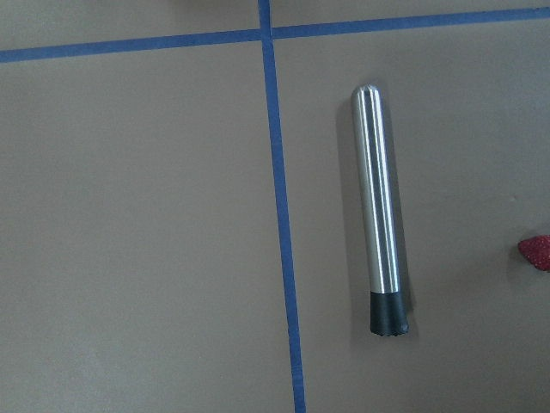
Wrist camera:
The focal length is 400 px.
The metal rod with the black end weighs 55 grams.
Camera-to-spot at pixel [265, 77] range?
341 mm
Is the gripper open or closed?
Can't tell, no gripper visible
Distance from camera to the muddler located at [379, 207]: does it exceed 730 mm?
No
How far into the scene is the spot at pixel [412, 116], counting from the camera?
346 mm
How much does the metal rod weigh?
55 grams
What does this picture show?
A shiny metal rod with a black end lies on a grey surface marked with blue lines, with part of a red object at the right edge.
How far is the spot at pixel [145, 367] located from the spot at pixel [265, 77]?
272 mm
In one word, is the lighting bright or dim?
Dim
